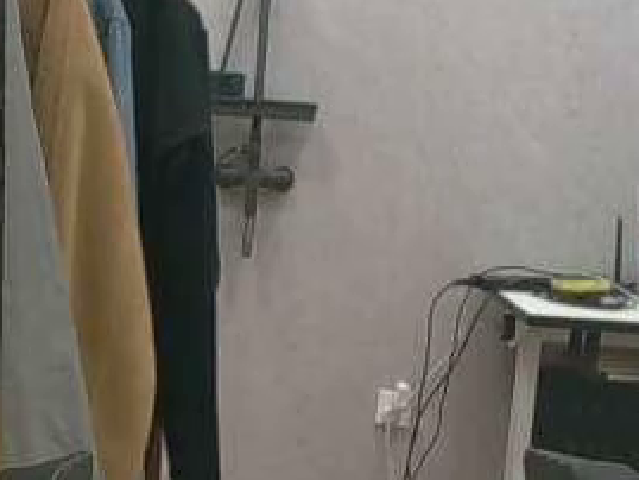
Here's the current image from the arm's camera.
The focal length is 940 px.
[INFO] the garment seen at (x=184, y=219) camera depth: 113 cm.
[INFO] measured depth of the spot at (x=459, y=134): 236 cm.
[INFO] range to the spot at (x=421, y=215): 238 cm.
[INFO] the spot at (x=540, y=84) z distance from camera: 236 cm.
